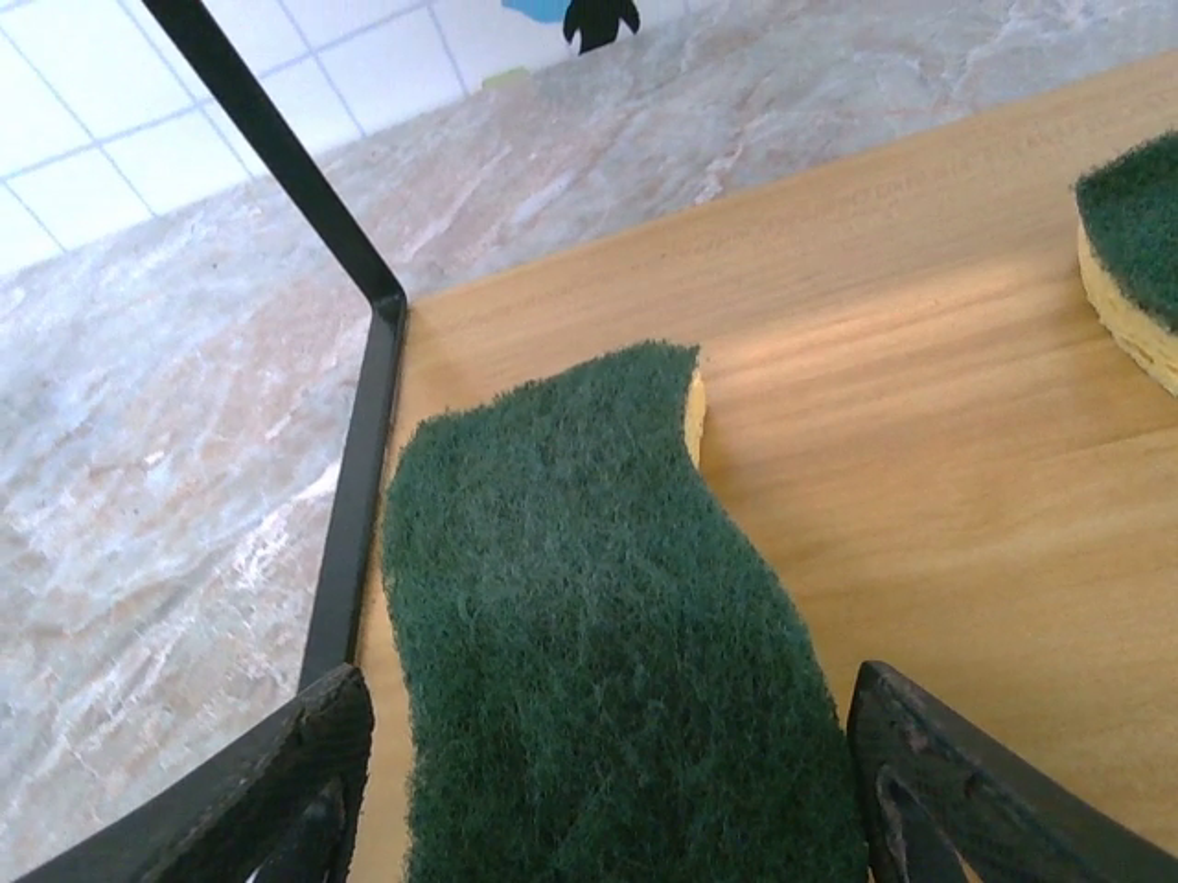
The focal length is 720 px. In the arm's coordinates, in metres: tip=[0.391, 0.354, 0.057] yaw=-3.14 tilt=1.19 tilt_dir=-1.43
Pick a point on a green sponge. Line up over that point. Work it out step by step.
Green sponge: at (580, 571)
Where the gripper would land: (686, 783)
Error right in the picture ≈ -0.008 m
Error up in the picture ≈ 0.026 m
Picture right, in the arm's axes = (cos(yaw), sin(yaw)) = (cos(-3.14), sin(-3.14)) = (-1.000, -0.002)
Picture up, in the arm's axes = (-sin(yaw), cos(yaw)) = (0.002, -1.000)
Move = error right * picture right + error up * picture up = -0.008 * (-1.000, -0.002) + 0.026 * (0.002, -1.000) = (0.008, -0.026) m
Goal = tip + move = (0.391, 0.354) + (0.008, -0.026) = (0.399, 0.328) m
Distance to move = sqrt(0.008^2 + (-0.026)^2) = 0.027 m
Lined up before the move (within 0.02 m)? 0.027 >= 0.02, so no
